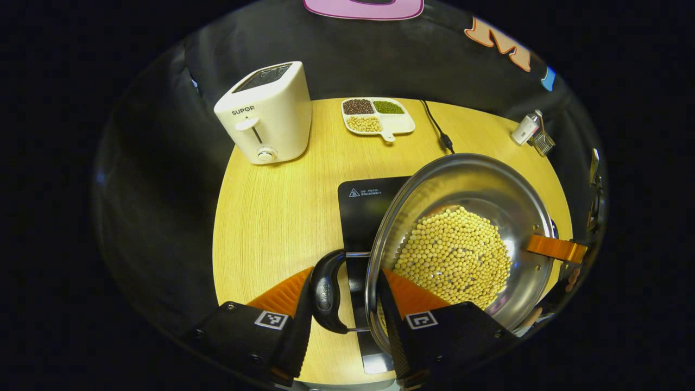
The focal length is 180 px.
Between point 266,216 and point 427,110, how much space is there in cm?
47.5

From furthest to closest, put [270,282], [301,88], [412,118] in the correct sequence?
[412,118]
[301,88]
[270,282]

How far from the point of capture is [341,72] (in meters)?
0.322

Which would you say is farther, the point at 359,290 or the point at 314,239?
the point at 314,239

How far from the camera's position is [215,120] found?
1.183ft

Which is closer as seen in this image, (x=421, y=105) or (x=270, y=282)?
(x=270, y=282)

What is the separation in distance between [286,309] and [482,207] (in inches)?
10.21

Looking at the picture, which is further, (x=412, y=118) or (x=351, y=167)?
(x=412, y=118)

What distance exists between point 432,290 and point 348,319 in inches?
4.60

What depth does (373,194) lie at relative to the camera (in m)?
0.220

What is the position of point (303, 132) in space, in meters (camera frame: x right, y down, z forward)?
(-0.078, -0.131, 0.278)

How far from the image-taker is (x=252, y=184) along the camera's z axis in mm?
285

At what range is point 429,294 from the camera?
89 millimetres

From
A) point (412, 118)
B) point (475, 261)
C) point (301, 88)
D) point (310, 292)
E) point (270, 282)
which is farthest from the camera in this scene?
point (412, 118)

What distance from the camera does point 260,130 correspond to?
0.216 meters

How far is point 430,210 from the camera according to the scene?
0.191 meters

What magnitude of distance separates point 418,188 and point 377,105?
32.4 centimetres

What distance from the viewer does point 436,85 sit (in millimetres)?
341

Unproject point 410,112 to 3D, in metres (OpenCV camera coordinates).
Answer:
(0.160, -0.250, 0.371)

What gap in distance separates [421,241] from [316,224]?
0.491 ft

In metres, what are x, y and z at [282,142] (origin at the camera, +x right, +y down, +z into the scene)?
(-0.105, -0.103, 0.251)

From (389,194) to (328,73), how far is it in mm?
375

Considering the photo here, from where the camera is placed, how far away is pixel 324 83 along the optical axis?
1.155ft
